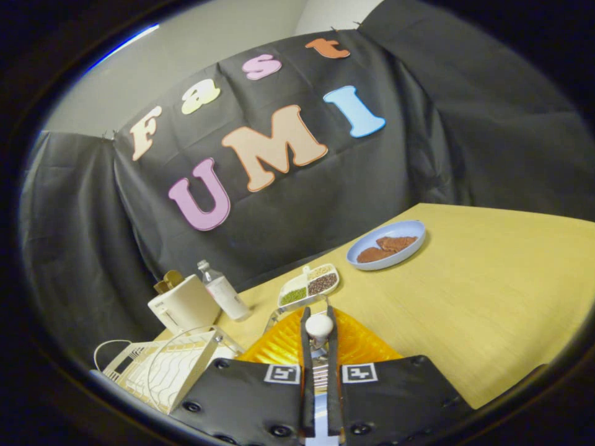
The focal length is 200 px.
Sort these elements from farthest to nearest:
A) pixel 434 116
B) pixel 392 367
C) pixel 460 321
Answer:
pixel 434 116
pixel 460 321
pixel 392 367

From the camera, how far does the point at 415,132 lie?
25.56 inches

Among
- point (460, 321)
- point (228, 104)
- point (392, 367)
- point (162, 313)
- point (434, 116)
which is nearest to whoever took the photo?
point (392, 367)

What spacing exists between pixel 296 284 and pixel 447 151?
808 millimetres

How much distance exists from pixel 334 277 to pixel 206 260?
2.174ft

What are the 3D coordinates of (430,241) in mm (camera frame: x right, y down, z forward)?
(296, 47, 384)

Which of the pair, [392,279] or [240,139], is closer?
[392,279]

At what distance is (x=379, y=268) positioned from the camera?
0.370 metres

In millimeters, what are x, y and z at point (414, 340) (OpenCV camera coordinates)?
(132, 158, 169)

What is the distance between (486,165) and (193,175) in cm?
125.2

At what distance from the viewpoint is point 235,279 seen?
85.8 centimetres

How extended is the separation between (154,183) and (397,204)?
1.130m

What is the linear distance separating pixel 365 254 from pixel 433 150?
603 mm

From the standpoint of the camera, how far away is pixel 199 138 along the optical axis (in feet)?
2.572

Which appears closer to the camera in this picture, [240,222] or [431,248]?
[431,248]

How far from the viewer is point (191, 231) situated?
84.5cm

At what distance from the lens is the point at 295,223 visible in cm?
79.8

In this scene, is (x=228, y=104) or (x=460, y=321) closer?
(x=460, y=321)

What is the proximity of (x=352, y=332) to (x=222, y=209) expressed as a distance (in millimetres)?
815

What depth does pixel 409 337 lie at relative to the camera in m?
0.178

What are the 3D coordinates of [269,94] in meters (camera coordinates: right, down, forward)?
(-0.147, -0.659, 0.729)

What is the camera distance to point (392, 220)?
0.657 m

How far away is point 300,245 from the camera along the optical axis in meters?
0.810
